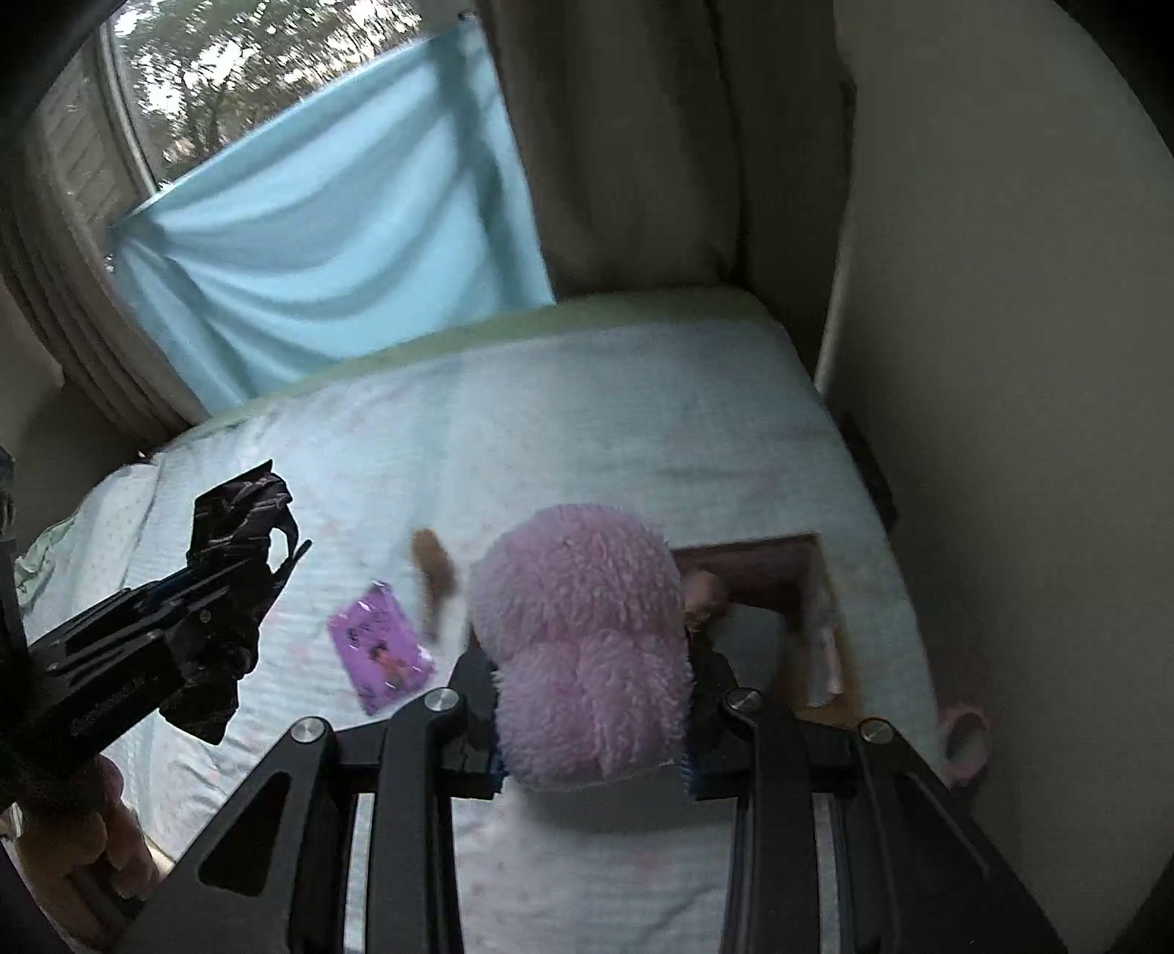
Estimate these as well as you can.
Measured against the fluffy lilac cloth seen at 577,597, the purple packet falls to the left in the image.
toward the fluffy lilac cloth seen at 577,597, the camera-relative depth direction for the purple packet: closer
